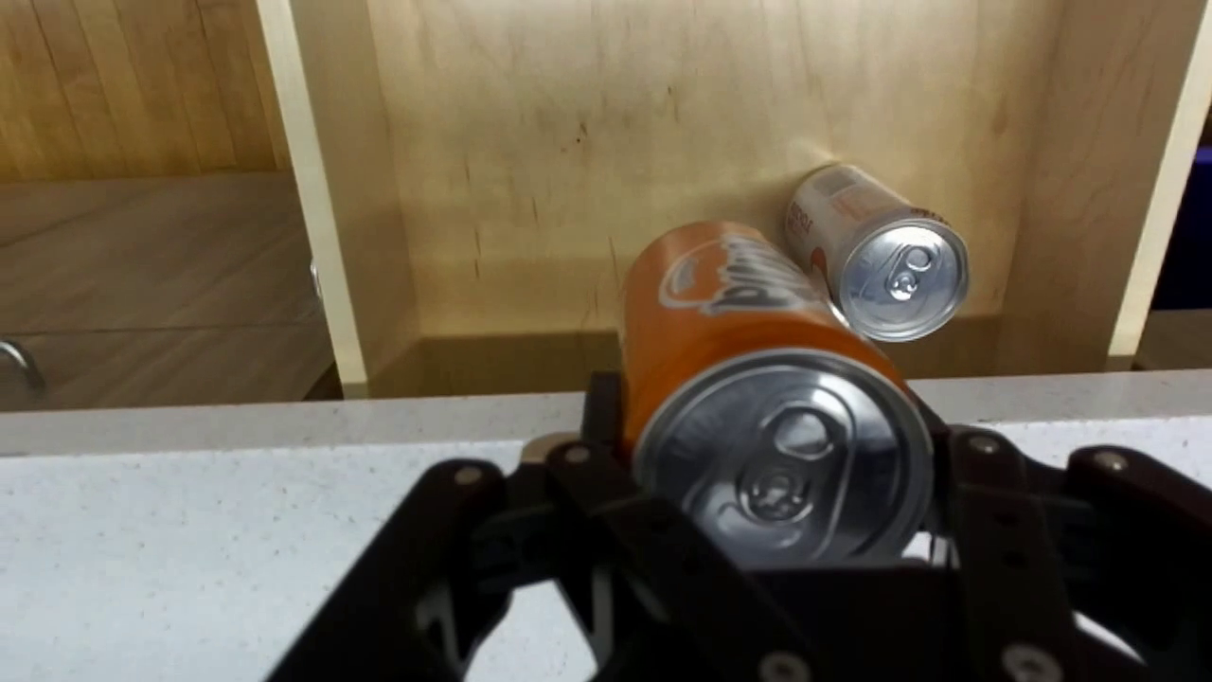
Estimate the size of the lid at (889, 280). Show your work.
Physical size: about 5.3 cm
Endpoints: (839, 283), (968, 277)
Size in pixels = sqrt((968 - 839)^2 + (283 - 277)^2) = 129 px
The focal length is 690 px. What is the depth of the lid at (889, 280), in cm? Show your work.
Depth = focal length * physical size / size in pixels = 690 * 5.3 / 129 = 28.3 cm
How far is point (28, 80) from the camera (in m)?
1.020
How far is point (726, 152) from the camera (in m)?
0.370
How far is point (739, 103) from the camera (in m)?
0.360
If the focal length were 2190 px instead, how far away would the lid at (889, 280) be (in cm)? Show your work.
Depth = focal length * physical size / size in pixels = 2190 * 5.3 / 129 = 90.0 cm
